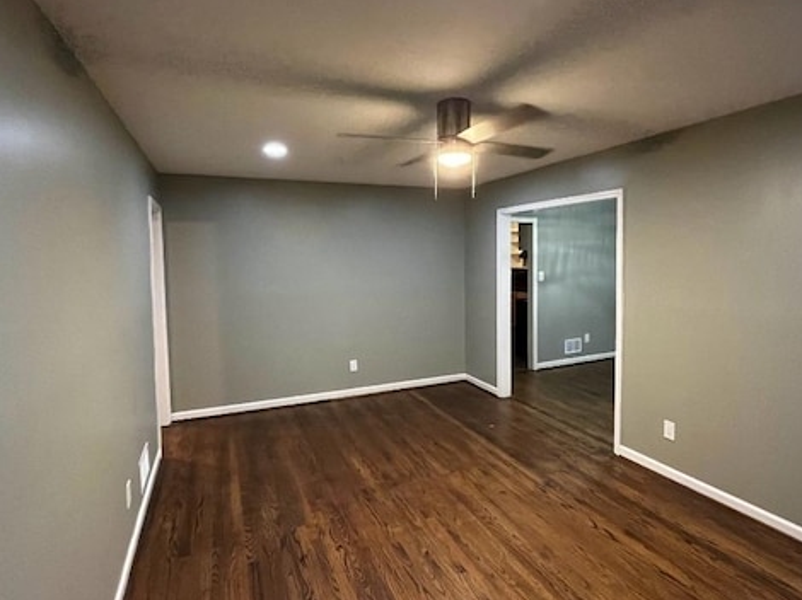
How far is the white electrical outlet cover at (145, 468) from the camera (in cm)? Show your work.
Edges: (143, 445), (145, 492)
Actual size ≈ 28.6 cm
Size in the image = √((145 − 143)² + (492 − 445)²) = 47 px
Focal length ≈ 460 px
Distance = focal length × actual size / size in the image = 460 × 28.6 / 47 = 279.9 cm
